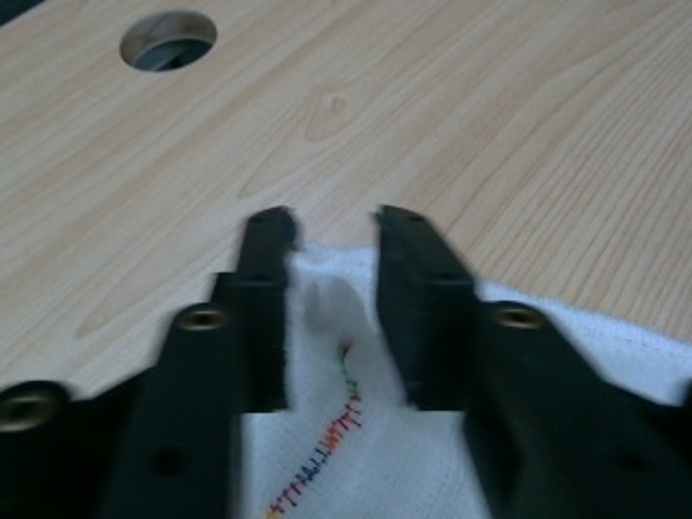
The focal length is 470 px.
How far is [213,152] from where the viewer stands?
0.629 ft

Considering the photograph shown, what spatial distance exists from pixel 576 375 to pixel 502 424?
0.01 m

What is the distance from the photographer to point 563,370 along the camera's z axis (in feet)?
0.22

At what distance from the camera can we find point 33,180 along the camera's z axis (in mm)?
182

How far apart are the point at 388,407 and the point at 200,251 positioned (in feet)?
0.28

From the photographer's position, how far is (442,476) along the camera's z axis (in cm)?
11.9

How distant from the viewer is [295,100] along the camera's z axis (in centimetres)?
20.8

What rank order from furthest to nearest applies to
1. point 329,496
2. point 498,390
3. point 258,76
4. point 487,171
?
point 258,76 → point 487,171 → point 329,496 → point 498,390

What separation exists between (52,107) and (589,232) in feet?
0.76

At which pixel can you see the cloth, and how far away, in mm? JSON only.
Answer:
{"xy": [351, 455], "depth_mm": 120}

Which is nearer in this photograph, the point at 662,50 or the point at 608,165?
the point at 608,165

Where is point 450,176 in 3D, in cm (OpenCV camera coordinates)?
(4.0, -3.3, 18.8)

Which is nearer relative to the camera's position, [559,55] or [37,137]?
[37,137]

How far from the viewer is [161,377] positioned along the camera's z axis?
2.41 inches

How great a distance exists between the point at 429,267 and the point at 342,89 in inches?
5.83

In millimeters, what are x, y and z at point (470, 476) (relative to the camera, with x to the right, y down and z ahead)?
(30, 54, 119)

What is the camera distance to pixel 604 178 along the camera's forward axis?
0.620ft

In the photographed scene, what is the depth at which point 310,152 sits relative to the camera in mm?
193
